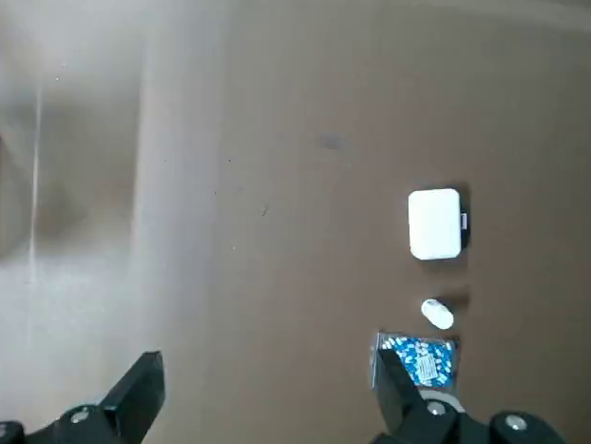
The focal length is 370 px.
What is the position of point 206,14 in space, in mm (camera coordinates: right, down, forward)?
(-138, -323, 570)

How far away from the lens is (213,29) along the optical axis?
573 mm

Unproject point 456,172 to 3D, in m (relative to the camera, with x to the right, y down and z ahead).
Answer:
(0.261, -0.080, 0.597)

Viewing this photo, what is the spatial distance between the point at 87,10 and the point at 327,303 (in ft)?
1.969

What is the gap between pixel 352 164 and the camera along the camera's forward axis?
1.951 feet

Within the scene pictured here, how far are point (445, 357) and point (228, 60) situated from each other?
60.3 centimetres

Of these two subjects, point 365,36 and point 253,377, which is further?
point 253,377

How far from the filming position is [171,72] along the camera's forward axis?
0.578 metres

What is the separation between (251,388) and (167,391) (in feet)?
0.475

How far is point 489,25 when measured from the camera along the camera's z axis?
1.897ft

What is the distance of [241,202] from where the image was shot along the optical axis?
1.962 feet

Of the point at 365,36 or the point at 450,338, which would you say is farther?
the point at 450,338

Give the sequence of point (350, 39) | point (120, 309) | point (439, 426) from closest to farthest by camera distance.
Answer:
1. point (439, 426)
2. point (350, 39)
3. point (120, 309)

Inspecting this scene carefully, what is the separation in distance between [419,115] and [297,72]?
20.5cm

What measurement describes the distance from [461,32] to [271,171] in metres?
0.370

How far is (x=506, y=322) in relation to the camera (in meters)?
0.622

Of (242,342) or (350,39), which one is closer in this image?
(350,39)

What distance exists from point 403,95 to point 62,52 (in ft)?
1.778

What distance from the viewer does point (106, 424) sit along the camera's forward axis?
9.3cm

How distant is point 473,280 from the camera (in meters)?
0.615

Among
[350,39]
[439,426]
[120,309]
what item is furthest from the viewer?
[120,309]

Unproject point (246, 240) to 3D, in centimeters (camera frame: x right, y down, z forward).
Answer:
(-8.0, 3.0, 60.4)

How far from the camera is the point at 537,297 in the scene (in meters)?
0.619
